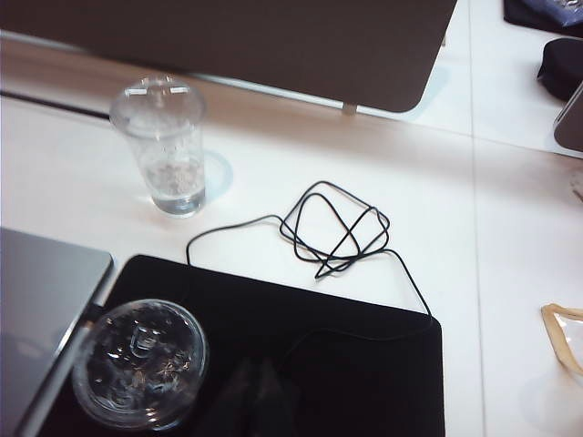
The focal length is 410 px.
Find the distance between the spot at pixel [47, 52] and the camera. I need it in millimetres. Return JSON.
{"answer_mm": 716}
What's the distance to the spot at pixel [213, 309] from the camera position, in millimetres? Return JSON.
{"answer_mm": 448}
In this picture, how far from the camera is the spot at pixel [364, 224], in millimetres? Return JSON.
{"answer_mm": 537}
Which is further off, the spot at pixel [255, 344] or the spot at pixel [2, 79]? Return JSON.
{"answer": "spot at pixel [2, 79]"}
